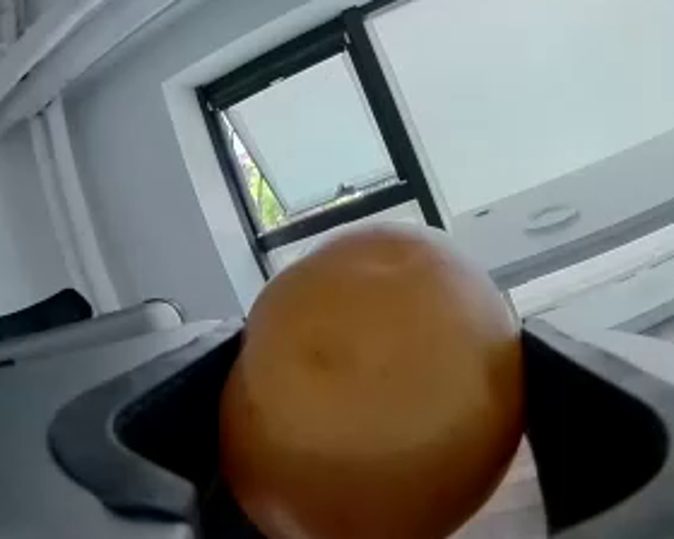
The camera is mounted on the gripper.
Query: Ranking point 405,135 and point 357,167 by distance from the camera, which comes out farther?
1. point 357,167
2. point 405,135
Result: 1. point 357,167
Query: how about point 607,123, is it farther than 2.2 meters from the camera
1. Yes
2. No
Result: 2. No
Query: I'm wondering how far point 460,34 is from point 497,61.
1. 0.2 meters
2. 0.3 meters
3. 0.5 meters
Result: 1. 0.2 meters
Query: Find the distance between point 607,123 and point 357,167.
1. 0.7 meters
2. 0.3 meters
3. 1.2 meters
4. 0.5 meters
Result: 3. 1.2 meters
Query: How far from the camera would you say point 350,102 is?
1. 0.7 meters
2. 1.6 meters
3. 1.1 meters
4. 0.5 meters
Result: 2. 1.6 meters
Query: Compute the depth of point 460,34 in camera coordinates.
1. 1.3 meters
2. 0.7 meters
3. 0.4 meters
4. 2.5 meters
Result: 1. 1.3 meters
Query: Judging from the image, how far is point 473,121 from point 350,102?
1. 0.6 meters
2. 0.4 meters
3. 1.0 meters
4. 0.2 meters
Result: 1. 0.6 meters
